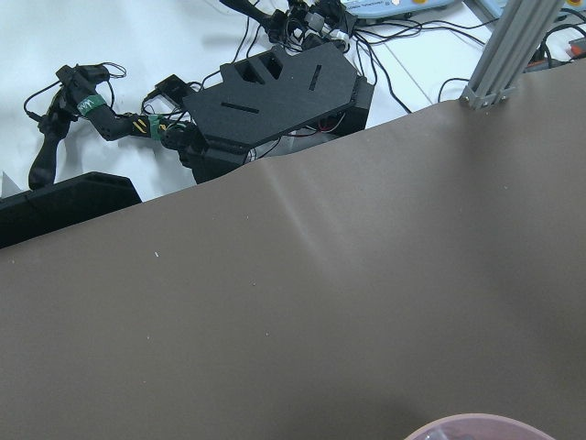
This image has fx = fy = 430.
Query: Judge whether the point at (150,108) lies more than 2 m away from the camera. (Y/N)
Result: N.
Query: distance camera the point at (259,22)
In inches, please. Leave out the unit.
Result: 32.3
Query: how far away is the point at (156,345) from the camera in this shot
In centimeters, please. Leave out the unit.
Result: 44.5
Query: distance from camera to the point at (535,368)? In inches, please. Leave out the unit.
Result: 17.4
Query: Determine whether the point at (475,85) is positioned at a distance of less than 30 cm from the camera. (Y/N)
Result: N.
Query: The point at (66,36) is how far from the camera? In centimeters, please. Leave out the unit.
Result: 84.4
